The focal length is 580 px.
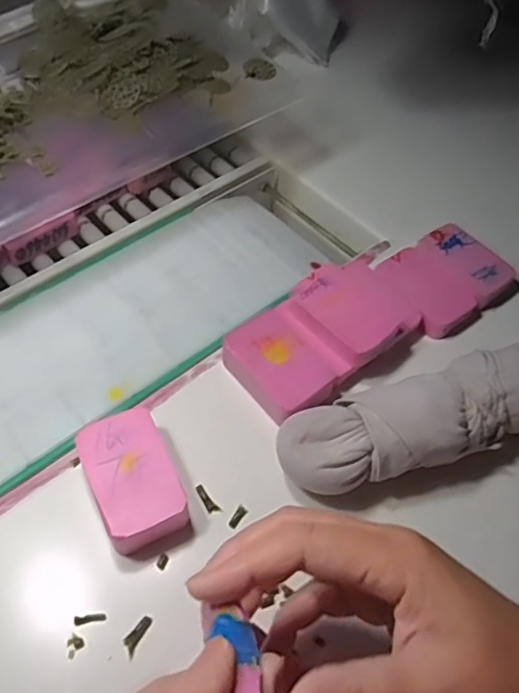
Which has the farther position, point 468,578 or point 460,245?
point 460,245

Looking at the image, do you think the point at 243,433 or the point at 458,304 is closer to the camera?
the point at 243,433

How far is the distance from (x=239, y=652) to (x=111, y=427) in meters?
0.17

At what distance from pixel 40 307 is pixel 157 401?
0.374 ft

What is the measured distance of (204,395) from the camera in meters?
0.40

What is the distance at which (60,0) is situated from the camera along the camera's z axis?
0.43 m

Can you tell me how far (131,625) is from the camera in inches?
12.25

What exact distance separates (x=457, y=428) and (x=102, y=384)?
225mm

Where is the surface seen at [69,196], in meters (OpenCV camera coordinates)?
(-0.148, -0.117, 0.442)

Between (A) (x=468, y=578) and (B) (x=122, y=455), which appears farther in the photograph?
(B) (x=122, y=455)

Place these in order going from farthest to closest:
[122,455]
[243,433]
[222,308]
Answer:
1. [222,308]
2. [243,433]
3. [122,455]

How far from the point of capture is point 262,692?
206 mm

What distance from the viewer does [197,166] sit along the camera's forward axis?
523 mm

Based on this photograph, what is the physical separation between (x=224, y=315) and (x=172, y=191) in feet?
0.50

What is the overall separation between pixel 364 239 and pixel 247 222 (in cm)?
10.3

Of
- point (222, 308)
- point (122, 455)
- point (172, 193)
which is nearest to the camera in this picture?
point (122, 455)

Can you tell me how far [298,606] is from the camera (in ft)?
0.88

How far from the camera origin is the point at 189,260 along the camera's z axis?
17.42 inches

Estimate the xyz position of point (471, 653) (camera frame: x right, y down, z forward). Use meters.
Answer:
(0.074, 0.107, 0.208)

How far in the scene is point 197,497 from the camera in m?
0.35

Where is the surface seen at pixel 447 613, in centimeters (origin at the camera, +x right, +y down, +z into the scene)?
(6.8, 9.6, 21.5)

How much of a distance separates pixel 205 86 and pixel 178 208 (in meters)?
0.10

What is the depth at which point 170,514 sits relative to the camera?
317 millimetres
